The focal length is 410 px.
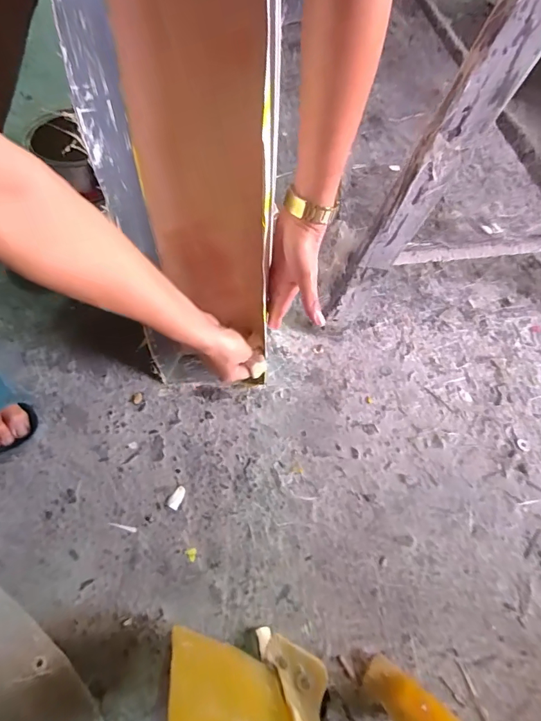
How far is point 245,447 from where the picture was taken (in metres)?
0.607

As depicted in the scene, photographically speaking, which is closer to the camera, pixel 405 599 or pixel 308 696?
pixel 308 696

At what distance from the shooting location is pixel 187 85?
33.8 centimetres

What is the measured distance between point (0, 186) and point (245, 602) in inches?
19.69

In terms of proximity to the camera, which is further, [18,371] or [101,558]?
[18,371]

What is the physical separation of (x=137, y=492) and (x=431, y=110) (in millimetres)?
1336

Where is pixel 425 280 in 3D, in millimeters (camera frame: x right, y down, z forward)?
(306, -161, 839)

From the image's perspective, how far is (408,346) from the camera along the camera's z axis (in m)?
0.748

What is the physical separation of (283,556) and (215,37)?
1.854ft

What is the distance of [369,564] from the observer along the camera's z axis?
1.792 feet

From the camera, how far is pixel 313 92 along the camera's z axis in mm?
334

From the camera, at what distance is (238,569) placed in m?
0.520

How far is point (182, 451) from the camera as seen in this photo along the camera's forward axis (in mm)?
591

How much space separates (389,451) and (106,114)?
0.567m

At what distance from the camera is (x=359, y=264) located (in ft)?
1.879

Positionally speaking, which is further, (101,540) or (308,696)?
(101,540)

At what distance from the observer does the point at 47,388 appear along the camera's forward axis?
1.980 ft

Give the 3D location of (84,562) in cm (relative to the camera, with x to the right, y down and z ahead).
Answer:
(-23.3, 25.0, 49.5)

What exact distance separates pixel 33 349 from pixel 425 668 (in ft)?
2.265

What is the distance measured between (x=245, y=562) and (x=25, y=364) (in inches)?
17.66

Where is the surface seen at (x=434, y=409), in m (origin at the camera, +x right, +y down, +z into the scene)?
(0.262, 0.079, 0.688)

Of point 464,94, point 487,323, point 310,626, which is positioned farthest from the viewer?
point 487,323

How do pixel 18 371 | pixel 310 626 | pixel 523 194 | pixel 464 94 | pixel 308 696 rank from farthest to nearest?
1. pixel 523 194
2. pixel 18 371
3. pixel 310 626
4. pixel 308 696
5. pixel 464 94
